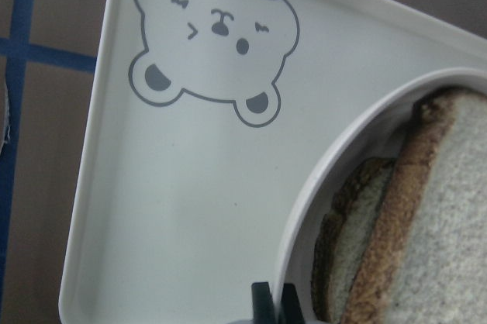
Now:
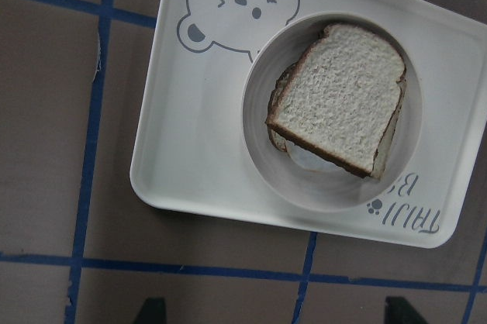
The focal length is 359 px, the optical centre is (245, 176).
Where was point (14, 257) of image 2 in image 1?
out of view
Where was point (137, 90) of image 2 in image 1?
[71, 166]
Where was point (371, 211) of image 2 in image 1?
hidden
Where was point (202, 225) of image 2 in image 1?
out of view
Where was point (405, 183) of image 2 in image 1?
hidden
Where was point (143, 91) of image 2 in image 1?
[79, 168]
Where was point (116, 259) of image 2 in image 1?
out of view
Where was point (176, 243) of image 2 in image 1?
out of view
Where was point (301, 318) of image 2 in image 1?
out of view
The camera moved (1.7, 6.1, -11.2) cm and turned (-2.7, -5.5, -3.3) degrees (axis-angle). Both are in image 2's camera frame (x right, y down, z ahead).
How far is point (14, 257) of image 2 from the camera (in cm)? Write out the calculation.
In image 1: out of view, so can't triangulate
Estimated depth ~ 35.0 cm
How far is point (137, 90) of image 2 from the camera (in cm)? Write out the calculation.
In image 1: (71, 166)
Lens distortion: small
With the camera's turn undone = (71, 166) rotated by (2.7, 5.5, 3.3) degrees = (113, 141)
Shift in y = 141 - 90 = 51 px
Pixels from centre = 141 - 176 = -35 px
Depth = (focal length * move down - pixels from centre * move ahead) / shift = (359 * 6.1 - (-35) * (-11.2)) / 51 = (2189.9 - 392) / 51 = 1797.9 / 51 = 35.3 cm
